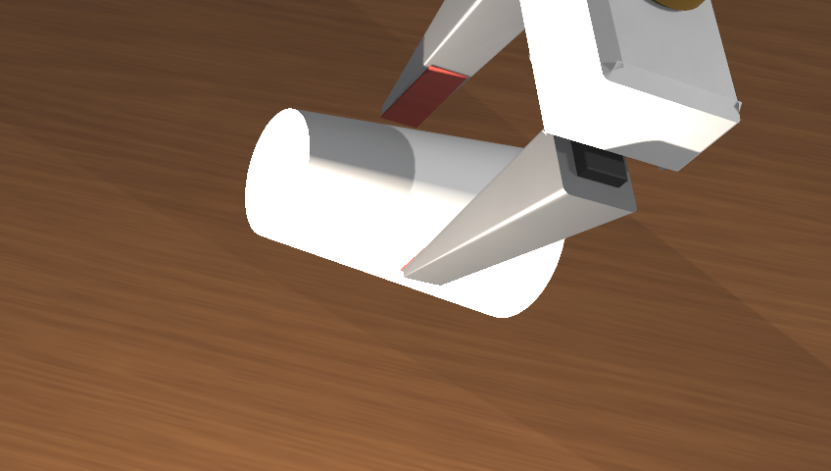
From the viewpoint of this photo, the surface at (769, 284) is 1.19 metres away.
Weighing the cup at (383, 201) against the surface at (507, 64) for camera distance, the nearer is the cup at (383, 201).
Measured from the camera, the farther of the surface at (28, 103) and the surface at (131, 341) is the surface at (28, 103).
In terms of distance to the camera, between the surface at (732, 1) and the surface at (276, 340) the larger belongs to the surface at (732, 1).
By my estimate, the surface at (207, 268) is 1.22 metres from the camera.
